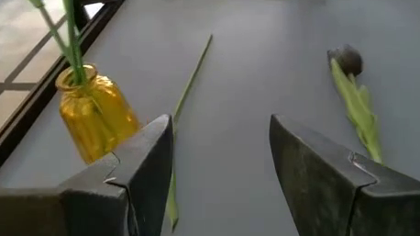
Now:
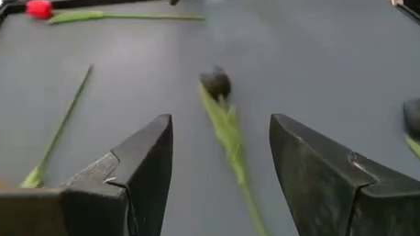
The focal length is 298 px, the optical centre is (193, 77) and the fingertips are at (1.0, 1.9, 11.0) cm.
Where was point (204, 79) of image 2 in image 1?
[334, 56]
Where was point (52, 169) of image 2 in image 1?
[183, 125]
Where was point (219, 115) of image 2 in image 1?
[353, 93]
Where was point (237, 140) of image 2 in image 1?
[371, 121]
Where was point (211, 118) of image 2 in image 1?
[343, 96]
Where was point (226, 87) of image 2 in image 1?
[359, 66]
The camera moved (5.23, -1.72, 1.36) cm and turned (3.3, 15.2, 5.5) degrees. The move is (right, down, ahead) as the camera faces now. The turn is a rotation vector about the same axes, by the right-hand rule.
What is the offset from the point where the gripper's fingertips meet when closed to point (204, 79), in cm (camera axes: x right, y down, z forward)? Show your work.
Match in image 1: (334, 56)
Lens distortion: small
Without the rotation = (334, 56) rotated by (-3.3, -15.2, -5.5) degrees = (244, 66)
Parallax in x = 244 - 204 = 40 px
Pixels from centre = 244 - 193 = 51 px
Depth = (focal length · move right - pixels from centre · move ahead) / parallax = (298 · 5.23 - 51 · 1.36) / 40 = (1558.54 - 69.36) / 40 = 1489.18 / 40 = 37.2 cm
Right of the camera = (x - centre x) · depth / focal length = (204 - 193) · 37.2 / 298 = 1.4 cm
Down from the camera = (y - centre y) · depth / focal length = (79 - 77) · 37.2 / 298 = 0.2 cm
From the fingertips = (right, down, depth) - fingertips = (1.4, 0.2, 37.2) - (1.0, 1.9, 11.0) = (0.4, -1.7, 26.2) cm
Would the fingertips close on that exact spot? no
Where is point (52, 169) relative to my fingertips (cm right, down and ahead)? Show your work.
Match in image 1: (183, 125)
Lens distortion: small
Without the rotation = (183, 125) rotated by (-3.3, -15.2, -5.5) degrees = (107, 150)
Parallax in x = 107 - 52 = 55 px
Pixels from centre = 107 - 193 = -86 px
Depth = (focal length · move right - pixels from centre · move ahead) / parallax = (298 · 5.23 - (-86) · 1.36) / 55 = (1558.54 - (-116.96)) / 55 = 1675.5 / 55 = 30.5 cm
Right of the camera ≈ -14.6 cm
Down from the camera ≈ 9.5 cm
From the fingertips = (right, down, depth) - fingertips = (-14.6, 9.5, 30.5) - (1.0, 1.9, 11.0) = (-15.6, 7.6, 19.5) cm
Would the fingertips close on that exact spot? no
